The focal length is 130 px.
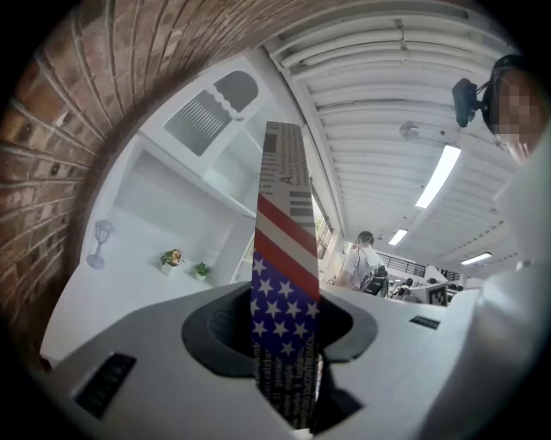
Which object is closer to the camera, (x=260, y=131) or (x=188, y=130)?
(x=188, y=130)

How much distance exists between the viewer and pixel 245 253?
729mm

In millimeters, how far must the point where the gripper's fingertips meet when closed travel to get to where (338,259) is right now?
4616

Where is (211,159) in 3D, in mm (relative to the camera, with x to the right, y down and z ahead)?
(-262, -242, 464)

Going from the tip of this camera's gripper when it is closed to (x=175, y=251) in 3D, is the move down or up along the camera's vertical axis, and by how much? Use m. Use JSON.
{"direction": "down", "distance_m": 0.115}

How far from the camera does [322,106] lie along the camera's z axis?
1307 millimetres

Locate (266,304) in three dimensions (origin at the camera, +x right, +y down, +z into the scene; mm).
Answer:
(-6, 54, 74)

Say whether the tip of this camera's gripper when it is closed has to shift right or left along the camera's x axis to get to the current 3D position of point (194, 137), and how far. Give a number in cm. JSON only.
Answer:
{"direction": "left", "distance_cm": 32.3}

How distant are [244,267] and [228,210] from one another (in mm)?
484

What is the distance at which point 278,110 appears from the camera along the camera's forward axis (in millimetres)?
670

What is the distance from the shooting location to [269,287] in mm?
77

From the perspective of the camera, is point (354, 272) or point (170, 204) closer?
point (170, 204)

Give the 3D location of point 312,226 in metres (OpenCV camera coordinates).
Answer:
(0.027, 0.005, 0.095)

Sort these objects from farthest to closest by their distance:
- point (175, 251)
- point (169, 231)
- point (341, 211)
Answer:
point (341, 211) → point (169, 231) → point (175, 251)

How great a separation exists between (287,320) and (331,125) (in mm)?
2124

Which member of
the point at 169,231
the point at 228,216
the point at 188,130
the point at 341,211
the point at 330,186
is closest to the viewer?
the point at 188,130

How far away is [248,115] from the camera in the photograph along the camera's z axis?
527 millimetres

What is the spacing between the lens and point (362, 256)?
103.9 cm

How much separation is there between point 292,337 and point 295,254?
55 mm

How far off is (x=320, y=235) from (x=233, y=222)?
328.4 centimetres

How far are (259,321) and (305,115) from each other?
189.2 centimetres

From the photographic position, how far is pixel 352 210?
3.313 metres

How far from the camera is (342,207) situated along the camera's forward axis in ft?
10.823

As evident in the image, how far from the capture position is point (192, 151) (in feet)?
1.332

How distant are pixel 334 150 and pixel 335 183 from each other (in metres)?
0.703

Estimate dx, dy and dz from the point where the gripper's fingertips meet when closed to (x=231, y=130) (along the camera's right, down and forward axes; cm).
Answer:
(-20.7, -44.7, 38.0)
